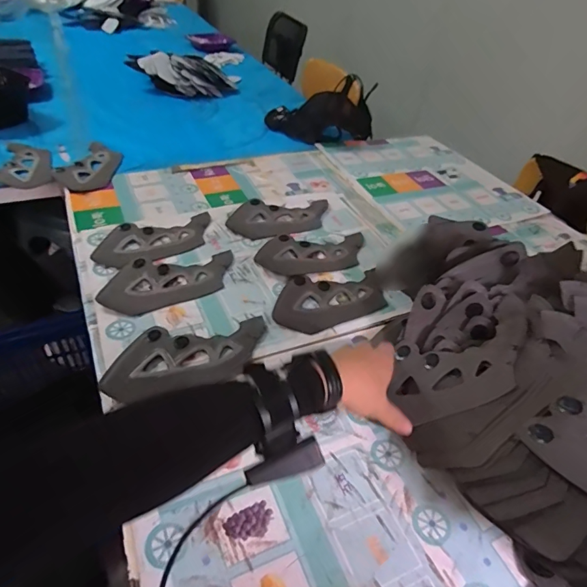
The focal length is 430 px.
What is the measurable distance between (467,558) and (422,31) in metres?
2.184

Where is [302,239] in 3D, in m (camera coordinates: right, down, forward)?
(0.017, -0.104, 0.832)

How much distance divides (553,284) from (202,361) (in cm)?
46.5

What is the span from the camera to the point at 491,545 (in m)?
0.453

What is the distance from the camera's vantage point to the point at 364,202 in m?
1.004

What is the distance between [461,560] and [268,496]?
0.206 metres

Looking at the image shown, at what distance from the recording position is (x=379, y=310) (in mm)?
700

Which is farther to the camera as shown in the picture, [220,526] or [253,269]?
[253,269]

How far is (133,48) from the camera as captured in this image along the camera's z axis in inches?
72.84

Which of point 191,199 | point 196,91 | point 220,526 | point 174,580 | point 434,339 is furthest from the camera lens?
point 196,91

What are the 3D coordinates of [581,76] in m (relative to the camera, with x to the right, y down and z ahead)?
(1.269, -0.957, 1.882)

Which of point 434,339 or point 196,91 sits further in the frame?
point 196,91

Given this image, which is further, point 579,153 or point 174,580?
point 579,153

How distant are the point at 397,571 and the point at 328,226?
2.029ft

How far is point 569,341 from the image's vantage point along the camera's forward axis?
492 millimetres

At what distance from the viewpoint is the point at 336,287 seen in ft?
2.414

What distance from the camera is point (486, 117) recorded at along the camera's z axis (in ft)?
6.869

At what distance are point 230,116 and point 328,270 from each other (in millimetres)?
775

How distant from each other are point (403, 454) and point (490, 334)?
19.2cm

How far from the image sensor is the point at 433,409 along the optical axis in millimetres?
526

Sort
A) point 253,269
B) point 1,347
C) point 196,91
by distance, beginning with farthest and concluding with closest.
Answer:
point 196,91, point 1,347, point 253,269

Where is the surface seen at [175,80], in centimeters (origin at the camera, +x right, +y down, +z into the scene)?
(-37.7, -68.0, 136.4)

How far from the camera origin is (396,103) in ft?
7.100
